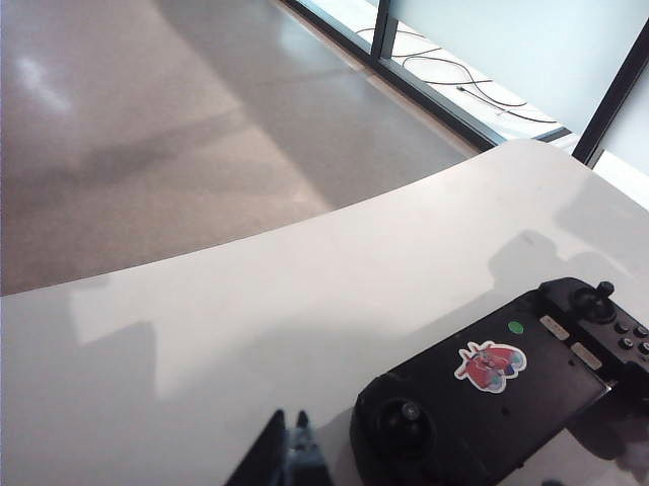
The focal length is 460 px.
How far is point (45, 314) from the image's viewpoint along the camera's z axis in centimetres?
31.4

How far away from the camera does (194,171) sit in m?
1.499

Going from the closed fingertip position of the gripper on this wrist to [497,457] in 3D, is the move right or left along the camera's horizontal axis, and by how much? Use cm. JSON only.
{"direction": "right", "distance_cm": 10.0}

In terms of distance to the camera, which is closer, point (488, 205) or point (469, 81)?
point (488, 205)

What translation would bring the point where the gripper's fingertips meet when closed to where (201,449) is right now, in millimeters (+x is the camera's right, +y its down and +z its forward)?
(-67, 81, 173)

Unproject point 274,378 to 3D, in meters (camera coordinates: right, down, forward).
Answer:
(-0.039, 0.089, 0.304)

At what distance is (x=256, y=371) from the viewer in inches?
12.02

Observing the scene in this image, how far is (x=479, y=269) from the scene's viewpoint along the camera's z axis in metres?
0.399

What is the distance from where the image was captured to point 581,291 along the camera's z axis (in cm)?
33.5

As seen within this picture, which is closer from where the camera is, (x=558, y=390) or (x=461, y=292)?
(x=558, y=390)

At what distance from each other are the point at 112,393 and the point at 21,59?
6.872ft

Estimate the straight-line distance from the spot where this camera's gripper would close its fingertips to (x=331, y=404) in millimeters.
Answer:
212

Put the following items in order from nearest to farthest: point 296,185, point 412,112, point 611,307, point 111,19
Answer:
point 611,307 → point 296,185 → point 412,112 → point 111,19

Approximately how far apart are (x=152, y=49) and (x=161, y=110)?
1.691ft

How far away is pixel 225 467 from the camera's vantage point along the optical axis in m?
0.263

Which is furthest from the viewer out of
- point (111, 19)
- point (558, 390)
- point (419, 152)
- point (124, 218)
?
point (111, 19)

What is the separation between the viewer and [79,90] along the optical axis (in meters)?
1.744

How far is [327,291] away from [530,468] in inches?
7.05

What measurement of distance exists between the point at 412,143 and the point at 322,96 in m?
0.449

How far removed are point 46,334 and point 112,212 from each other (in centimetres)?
113.0

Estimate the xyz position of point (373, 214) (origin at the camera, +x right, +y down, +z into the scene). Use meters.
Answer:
(0.038, -0.028, 0.431)

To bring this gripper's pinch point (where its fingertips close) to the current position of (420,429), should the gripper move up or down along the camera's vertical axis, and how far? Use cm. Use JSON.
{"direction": "down", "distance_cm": 6.2}

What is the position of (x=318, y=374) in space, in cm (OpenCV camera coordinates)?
(-1.0, 8.8, 31.0)

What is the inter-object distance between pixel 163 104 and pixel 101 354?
1644 mm

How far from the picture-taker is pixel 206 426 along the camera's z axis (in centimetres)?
27.7

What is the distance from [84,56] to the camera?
1.926 m

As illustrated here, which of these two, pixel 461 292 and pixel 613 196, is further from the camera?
pixel 613 196
